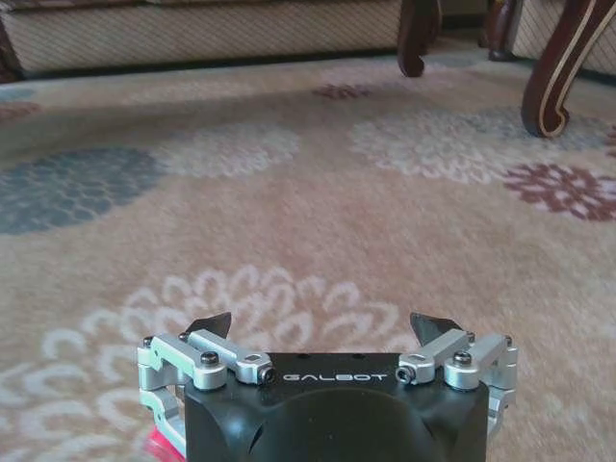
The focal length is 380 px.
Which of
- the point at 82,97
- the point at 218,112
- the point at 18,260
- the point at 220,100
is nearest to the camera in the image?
the point at 18,260

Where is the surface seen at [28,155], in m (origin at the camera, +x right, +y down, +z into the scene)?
(-0.633, -0.179, 0.859)

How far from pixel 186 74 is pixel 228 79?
9.09 inches

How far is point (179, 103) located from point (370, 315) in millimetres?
1041

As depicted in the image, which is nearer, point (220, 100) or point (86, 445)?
point (86, 445)

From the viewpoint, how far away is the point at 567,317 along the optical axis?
40.2 cm

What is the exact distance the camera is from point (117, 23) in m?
1.483

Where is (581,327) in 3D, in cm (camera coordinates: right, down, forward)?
(29.1, 9.9, 39.0)

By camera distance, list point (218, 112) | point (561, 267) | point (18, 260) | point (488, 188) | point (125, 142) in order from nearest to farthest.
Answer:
point (561, 267) → point (18, 260) → point (488, 188) → point (125, 142) → point (218, 112)

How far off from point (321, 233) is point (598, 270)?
1.160 ft

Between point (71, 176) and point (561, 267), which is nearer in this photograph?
point (561, 267)

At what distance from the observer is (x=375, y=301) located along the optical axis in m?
0.433

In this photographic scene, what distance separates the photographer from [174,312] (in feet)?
1.404

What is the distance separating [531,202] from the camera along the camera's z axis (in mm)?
607

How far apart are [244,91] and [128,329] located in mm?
1064

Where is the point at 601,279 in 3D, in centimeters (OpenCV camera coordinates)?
(35.9, 5.6, 45.0)

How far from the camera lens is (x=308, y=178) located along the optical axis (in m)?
0.708

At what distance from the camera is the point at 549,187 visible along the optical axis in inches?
25.58

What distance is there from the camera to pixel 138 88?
1406 millimetres

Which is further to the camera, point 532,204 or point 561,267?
point 532,204

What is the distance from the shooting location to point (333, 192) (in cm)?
65.6

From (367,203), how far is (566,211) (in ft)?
1.008

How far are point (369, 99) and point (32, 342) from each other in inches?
41.12
